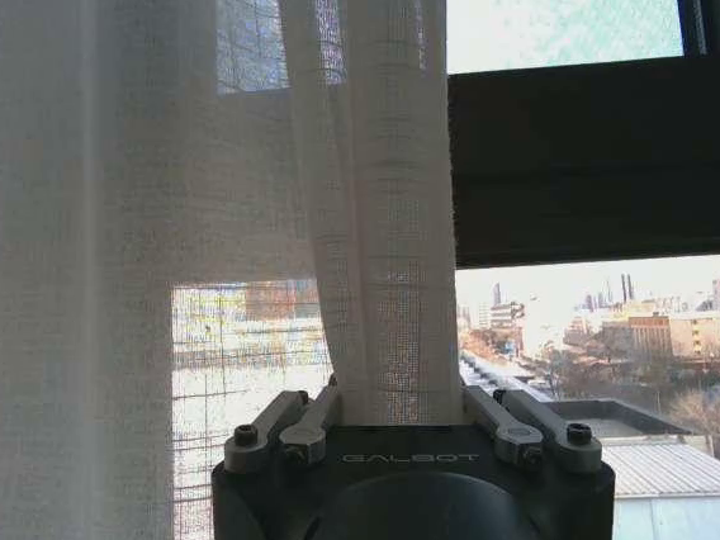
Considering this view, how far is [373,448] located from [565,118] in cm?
27.5

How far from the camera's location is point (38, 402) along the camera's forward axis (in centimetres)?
26.4

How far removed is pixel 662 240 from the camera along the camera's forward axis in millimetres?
327

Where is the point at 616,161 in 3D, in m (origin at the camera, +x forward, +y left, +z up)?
(0.327, -0.169, 0.072)

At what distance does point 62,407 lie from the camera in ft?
0.867

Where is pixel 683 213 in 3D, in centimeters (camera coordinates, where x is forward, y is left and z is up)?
(32.5, -21.3, 3.7)

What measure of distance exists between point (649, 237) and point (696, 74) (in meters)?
0.112

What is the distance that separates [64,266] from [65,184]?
45 mm

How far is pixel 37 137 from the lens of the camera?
0.273 meters

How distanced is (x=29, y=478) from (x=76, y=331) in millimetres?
78

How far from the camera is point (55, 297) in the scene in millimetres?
268

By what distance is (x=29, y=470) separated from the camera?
261 millimetres

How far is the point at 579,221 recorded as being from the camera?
1.083ft

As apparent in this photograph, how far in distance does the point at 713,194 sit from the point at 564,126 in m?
0.107

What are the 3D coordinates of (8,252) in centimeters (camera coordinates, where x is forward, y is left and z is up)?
(26.8, 18.7, 0.9)

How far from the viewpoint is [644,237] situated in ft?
1.075

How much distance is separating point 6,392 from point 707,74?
1.510 ft

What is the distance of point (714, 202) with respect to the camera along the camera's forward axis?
1.060 feet
